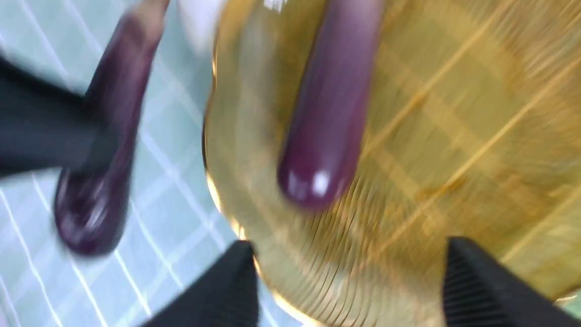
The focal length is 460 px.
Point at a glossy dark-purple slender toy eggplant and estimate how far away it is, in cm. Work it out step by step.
Pixel: (318, 161)
Opposite edges: (304, 73), (368, 91)
Span in the image = √((368 − 304)² + (91 − 73)²) = 66 px
Physical span ≈ 3.7 cm
Depth = focal length × physical span / span in the image = 460 × 3.7 / 66 = 25.8 cm
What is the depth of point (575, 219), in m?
0.21
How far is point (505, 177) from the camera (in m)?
0.24
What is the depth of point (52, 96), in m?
0.22
